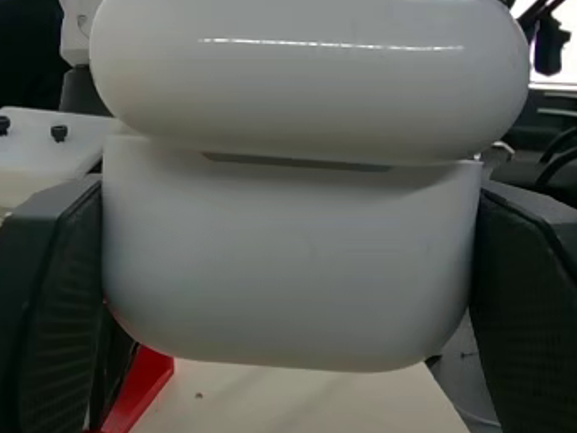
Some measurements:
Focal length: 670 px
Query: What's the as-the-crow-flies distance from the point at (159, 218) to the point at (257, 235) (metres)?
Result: It comes to 0.013 metres.
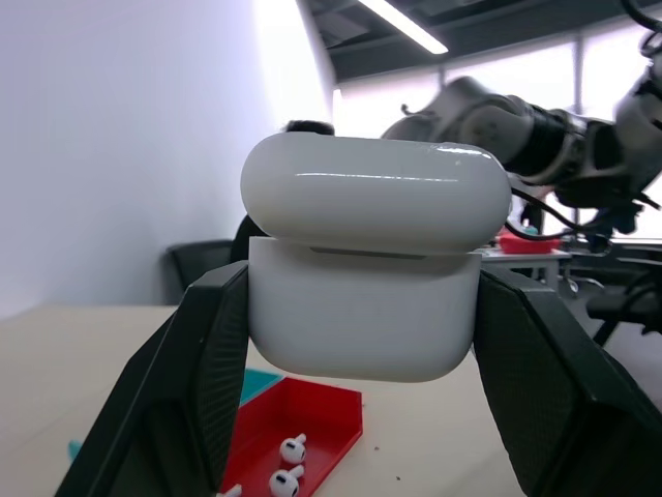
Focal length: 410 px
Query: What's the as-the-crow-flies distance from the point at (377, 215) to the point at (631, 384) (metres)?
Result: It comes to 0.047 metres.
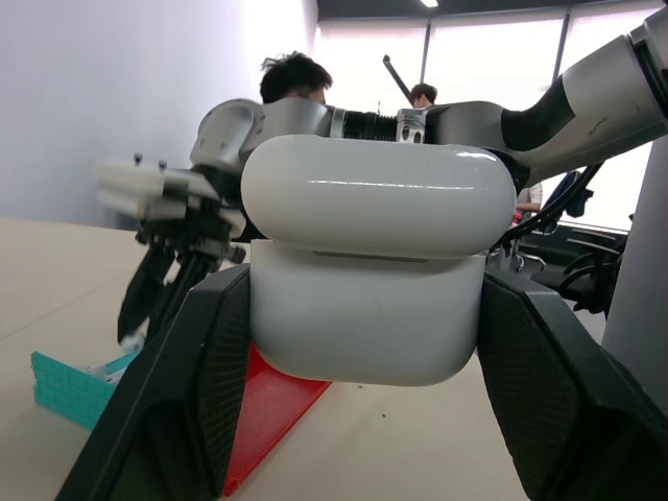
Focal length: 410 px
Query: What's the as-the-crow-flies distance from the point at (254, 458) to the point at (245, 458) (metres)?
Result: It comes to 0.005 metres.
